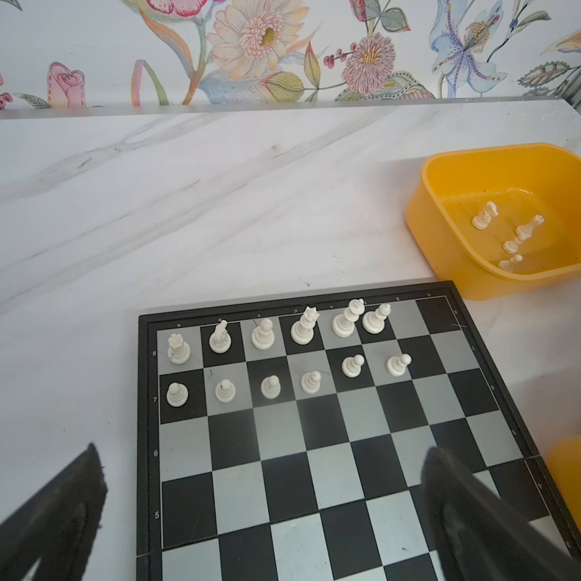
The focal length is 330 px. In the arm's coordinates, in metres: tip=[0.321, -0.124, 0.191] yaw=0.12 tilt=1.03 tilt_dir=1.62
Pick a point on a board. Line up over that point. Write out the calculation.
Board: pixel (280, 487)
Where the gripper would land: (233, 488)
Error right in the image: about 0.033 m
Error up in the image: about 0.001 m
Image right, in the arm's axes = (cos(yaw), sin(yaw)) = (cos(0.12), sin(0.12)) = (0.993, 0.120)
Image up, in the arm's axes = (-sin(yaw), cos(yaw)) = (-0.120, 0.993)
Move = error right * image right + error up * image up = 0.033 * (0.993, 0.120) + 0.001 * (-0.120, 0.993) = (0.033, 0.005) m
Goal = tip + move = (0.321, -0.124) + (0.033, 0.005) = (0.354, -0.119) m
Length of the move = sqrt(0.033^2 + 0.005^2) = 0.033 m
Lined up before the move (within 0.02 m)? 0.033 >= 0.02, so no
